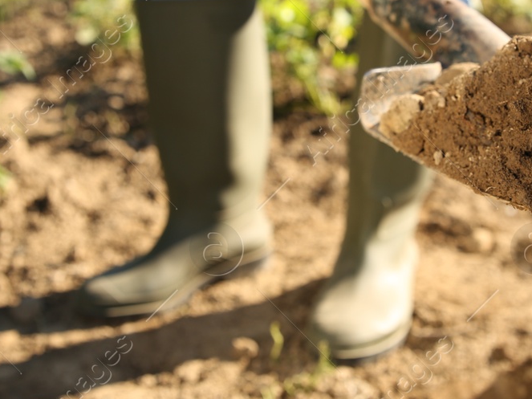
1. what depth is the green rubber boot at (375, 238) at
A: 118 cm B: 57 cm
A
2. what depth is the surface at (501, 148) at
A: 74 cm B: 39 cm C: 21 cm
A
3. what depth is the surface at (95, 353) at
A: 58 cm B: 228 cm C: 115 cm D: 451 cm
C
